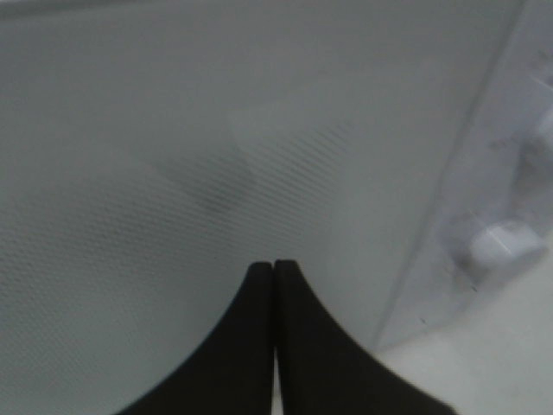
Query: Quick check: how far is the surface at (163, 234) from the surface at (220, 362) in inches? Leave out the unit.
Result: 3
Query: How far does the camera sit from the surface at (75, 201) in inches? Leave out the unit.
Result: 5
Query: Please compare the surface at (155, 105) and the surface at (148, 215) and say which is nearer to the camera.
Result: surface at (155, 105)
Query: Estimate the distance that separates the surface at (115, 158) and the surface at (148, 215). Answer in inches. Leave out the unit.
Result: 1
Query: which one is more distant the surface at (274, 280) or the surface at (163, 234)
Result: surface at (163, 234)
Query: Compute the depth of the surface at (220, 362) in camera coordinates. Answer in inches. Leave out the unit.
Result: 3
